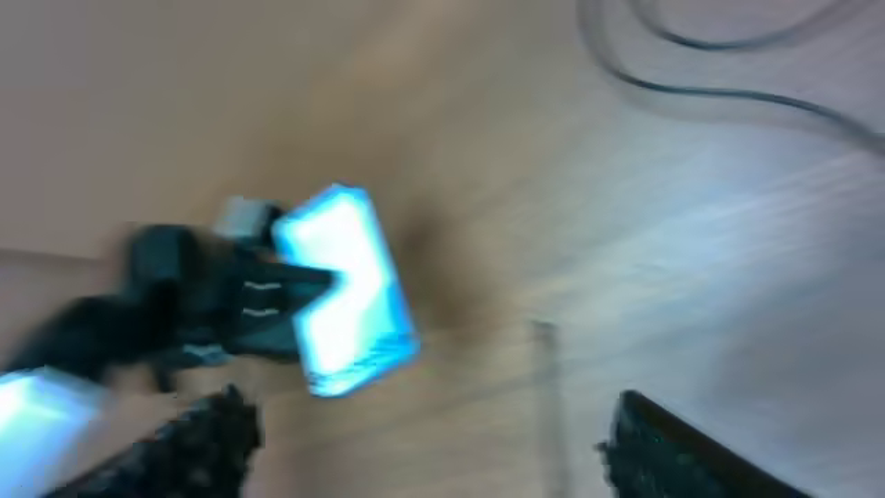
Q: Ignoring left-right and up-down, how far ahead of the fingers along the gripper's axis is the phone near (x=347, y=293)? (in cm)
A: Approx. 21 centimeters.
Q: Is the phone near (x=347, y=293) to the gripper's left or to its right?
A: Easy: left.
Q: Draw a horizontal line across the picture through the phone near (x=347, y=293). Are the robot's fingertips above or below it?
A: In the picture, the robot's fingertips are below the phone near (x=347, y=293).
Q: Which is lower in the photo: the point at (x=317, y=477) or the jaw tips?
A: In the photo, the point at (x=317, y=477) appears lower than the jaw tips.
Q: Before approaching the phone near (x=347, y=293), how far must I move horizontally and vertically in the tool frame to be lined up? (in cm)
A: The gripper should go 7 centimeters to the left and 10 centimeters down.
